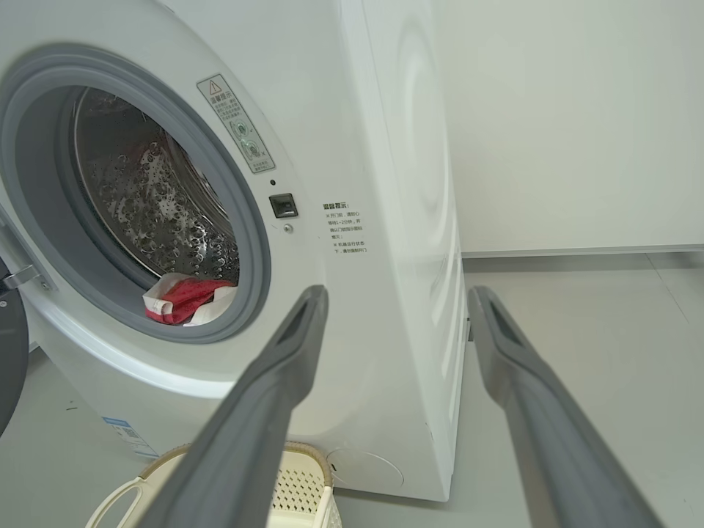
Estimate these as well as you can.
Operator: Can you tell how far the spot at pixel 207,64 is from the camera? (Unit: inches)
Robot: 9.7 inches.
Operator: Please determine how far apart the spot at pixel 313,337 and the spot at pixel 16,413 are. (Unit: inches)
Robot: 44.5 inches.
Operator: Work out how far the spot at pixel 193,292 is from the camera's viewpoint. (Unit: inches)
Robot: 18.2 inches.
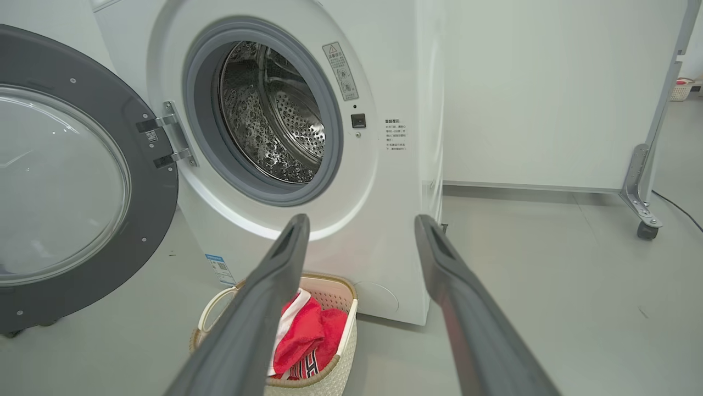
Operator: Can you tell how far the spot at pixel 49,264 is from the camera? (Unit: inches)
Robot: 13.8 inches.
Operator: Please determine how far apart the spot at pixel 69,210 and the spot at pixel 49,264 are. (Unit: inches)
Robot: 3.0 inches.
Operator: Work out how far the spot at pixel 363,227 is from the camera's viewpoint. (Unit: inches)
Robot: 17.1 inches.
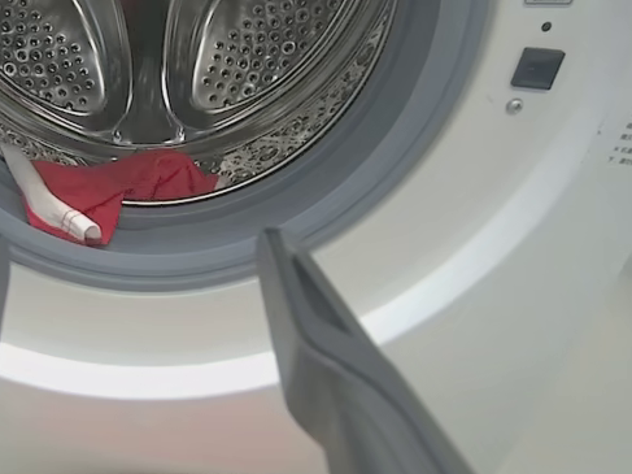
Operator: Can you tell how far the spot at pixel 521,56 is from the camera? (Unit: inches)
Robot: 11.7 inches.
Operator: Please determine how far apart the spot at pixel 521,56 and the spot at pixel 60,182 are. (Unit: inches)
Robot: 8.9 inches.
Operator: Work out how far the spot at pixel 371,135 is from the camera's viewpoint. (Unit: inches)
Robot: 12.4 inches.
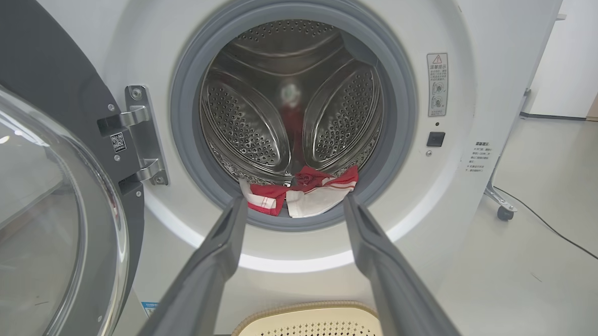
Operator: Can you tell how far the spot at pixel 158,103 is from the camera? (Unit: inches)
Robot: 10.7 inches.
Operator: Please determine how far apart the spot at pixel 371,166 and the spot at pixel 276,236 are. (Unit: inches)
Robot: 6.3 inches.
Operator: Work out how far the spot at pixel 159,122 is from the camera's viewpoint. (Unit: inches)
Robot: 11.2 inches.
